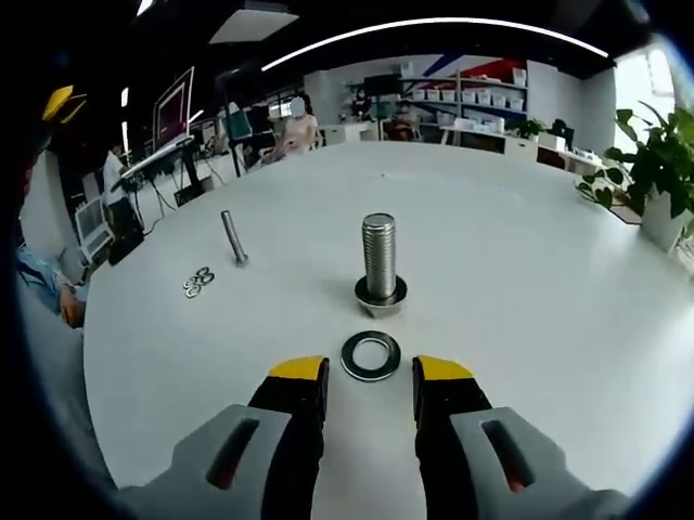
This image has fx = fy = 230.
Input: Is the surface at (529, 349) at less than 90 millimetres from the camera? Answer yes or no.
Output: No.
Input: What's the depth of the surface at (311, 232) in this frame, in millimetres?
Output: The camera is 277 millimetres from the surface at (311, 232).
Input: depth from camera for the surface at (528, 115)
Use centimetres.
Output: 242 centimetres from the camera.
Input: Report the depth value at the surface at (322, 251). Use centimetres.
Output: About 24 centimetres.
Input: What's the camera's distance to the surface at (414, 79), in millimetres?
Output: It's about 3055 millimetres away.
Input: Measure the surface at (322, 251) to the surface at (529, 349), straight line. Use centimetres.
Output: approx 21 centimetres
